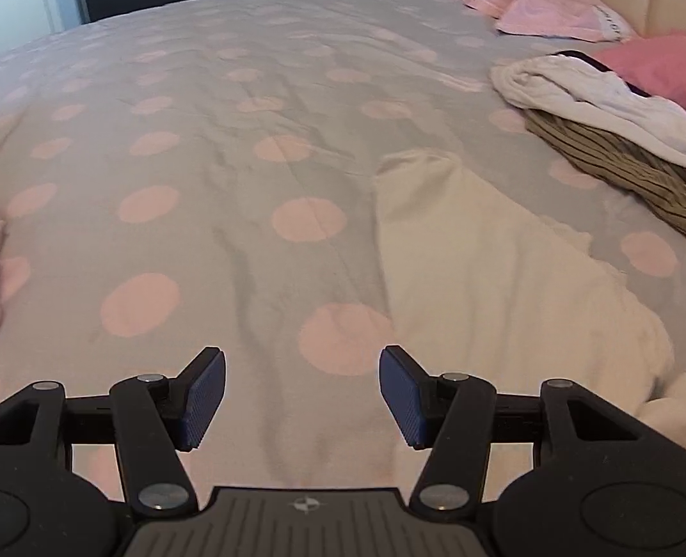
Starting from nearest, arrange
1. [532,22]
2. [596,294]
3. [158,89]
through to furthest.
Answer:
[596,294], [158,89], [532,22]

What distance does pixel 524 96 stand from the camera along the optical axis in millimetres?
627

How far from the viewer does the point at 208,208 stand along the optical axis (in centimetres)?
48.4

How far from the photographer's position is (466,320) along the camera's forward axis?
1.226 feet

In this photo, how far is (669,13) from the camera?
87.7cm

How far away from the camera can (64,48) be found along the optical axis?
1.065 meters

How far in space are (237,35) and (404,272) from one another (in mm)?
833

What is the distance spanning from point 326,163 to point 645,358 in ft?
1.303

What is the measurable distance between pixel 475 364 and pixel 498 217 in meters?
0.188

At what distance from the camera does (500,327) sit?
0.366 m

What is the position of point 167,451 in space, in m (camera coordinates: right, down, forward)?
(-0.029, 0.029, 0.073)

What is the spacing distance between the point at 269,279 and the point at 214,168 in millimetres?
208

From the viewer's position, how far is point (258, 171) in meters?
0.535

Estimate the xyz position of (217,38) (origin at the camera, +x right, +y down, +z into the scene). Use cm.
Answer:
(-27.9, -54.4, 96.5)

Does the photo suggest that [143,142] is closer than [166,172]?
No

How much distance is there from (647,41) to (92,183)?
3.441 feet

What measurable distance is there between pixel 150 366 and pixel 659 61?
3.146 ft

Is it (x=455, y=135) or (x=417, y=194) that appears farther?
(x=455, y=135)

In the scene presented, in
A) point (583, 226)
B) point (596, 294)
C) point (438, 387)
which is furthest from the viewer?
point (583, 226)

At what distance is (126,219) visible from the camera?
474mm

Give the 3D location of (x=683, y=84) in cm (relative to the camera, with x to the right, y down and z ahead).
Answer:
(62.1, -32.7, 64.5)

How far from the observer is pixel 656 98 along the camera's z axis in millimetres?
606

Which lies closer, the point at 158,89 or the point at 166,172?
the point at 166,172
